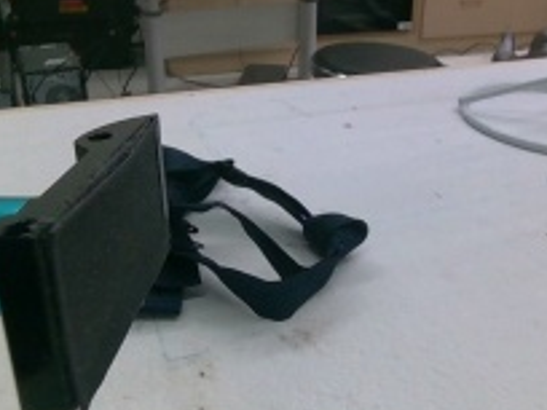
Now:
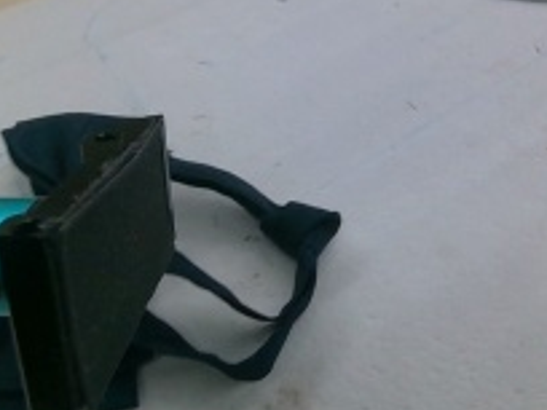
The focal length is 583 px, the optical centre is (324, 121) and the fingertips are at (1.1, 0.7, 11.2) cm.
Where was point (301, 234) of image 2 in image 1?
[333, 229]
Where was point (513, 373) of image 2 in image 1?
[492, 354]
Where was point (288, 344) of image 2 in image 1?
[307, 304]
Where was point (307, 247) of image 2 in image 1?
[337, 237]
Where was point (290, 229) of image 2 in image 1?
[323, 226]
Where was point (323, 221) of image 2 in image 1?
[352, 223]
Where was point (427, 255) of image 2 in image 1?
[433, 276]
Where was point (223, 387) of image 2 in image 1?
[249, 320]
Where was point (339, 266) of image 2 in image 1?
[356, 271]
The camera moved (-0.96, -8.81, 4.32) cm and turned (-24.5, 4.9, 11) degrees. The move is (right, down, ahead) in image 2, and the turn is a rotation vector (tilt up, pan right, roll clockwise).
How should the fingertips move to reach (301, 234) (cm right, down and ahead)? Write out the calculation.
Same point in image 1: (333, 229)
Lens distortion: small
Corrected for the turn = (333, 229) rotated by (24.5, -4.9, -11) degrees = (279, -22)
Shift in y = -22 - 234 = -256 px
Pixels from centre = -22 - 121 = -143 px
Depth = (focal length * move down - pixels from centre * move ahead) / shift = (583 * (-8.81) - (-143) * 4.32) / (-256) = (-5136.23 - (-617.76)) / (-256) = -4518.47 / (-256) = 17.7 cm
Right of the camera = (x - centre x) * depth / focal length = (301 - 324) * 17.7 / 583 = -0.7 cm
Down from the camera = (y - centre y) * depth / focal length = (234 - 121) * 17.7 / 583 = 3.4 cm
Offset = (right, down, depth) - fingertips = (-0.7, 3.4, 17.7) - (1.1, 0.7, 11.2) = (-1.8, 2.7, 6.5) cm
Would closing now pinch that exact spot? no
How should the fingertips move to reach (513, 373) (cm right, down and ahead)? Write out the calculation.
Same point in image 1: (492, 354)
Lens distortion: small
Corrected for the turn = (492, 354) rotated by (24.5, -4.9, -11) degrees = (445, 64)
Shift in y = 64 - 373 = -309 px
Pixels from centre = 64 - 121 = -57 px
Depth = (focal length * move down - pixels from centre * move ahead) / shift = (583 * (-8.81) - (-57) * 4.32) / (-309) = (-5136.23 - (-246.24)) / (-309) = -4889.99 / (-309) = 15.8 cm
Right of the camera = (x - centre x) * depth / focal length = (513 - 324) * 15.8 / 583 = 5.1 cm
Down from the camera = (y - centre y) * depth / focal length = (373 - 121) * 15.8 / 583 = 6.8 cm
Offset = (right, down, depth) - fingertips = (5.1, 6.8, 15.8) - (1.1, 0.7, 11.2) = (4.0, 6.1, 4.6) cm
Would closing now pinch that exact spot? no
